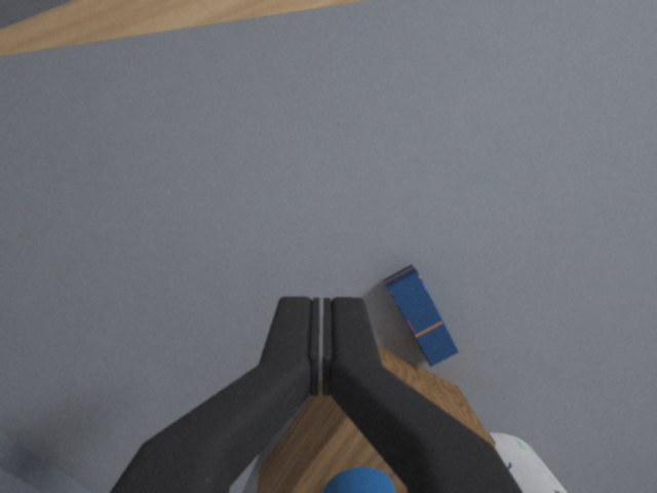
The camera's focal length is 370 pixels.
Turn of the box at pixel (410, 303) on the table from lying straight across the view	61°
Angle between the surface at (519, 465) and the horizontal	88°
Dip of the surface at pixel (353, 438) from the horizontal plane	0°
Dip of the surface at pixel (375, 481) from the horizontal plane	90°
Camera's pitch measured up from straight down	18°
